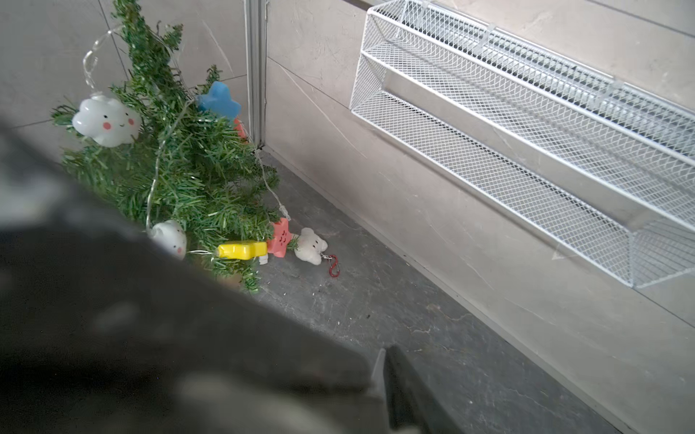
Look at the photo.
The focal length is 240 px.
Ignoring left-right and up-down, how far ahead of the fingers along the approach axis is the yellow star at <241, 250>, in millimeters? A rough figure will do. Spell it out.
One hundred eighty millimetres
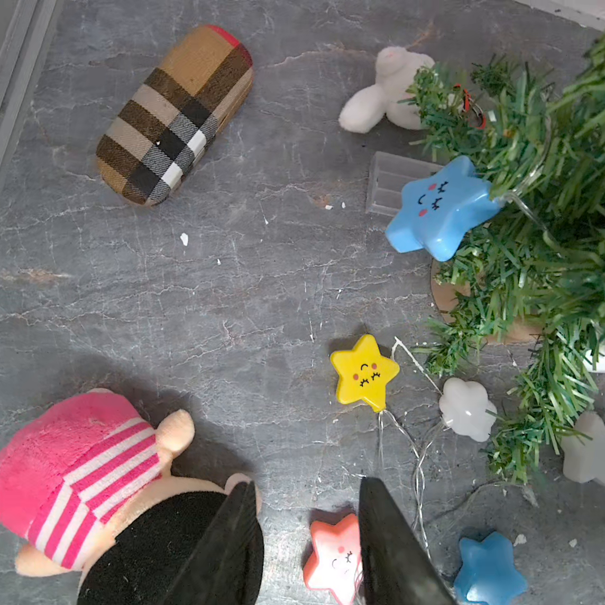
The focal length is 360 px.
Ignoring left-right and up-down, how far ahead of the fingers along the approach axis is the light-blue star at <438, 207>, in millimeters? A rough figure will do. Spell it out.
One hundred twenty-one millimetres
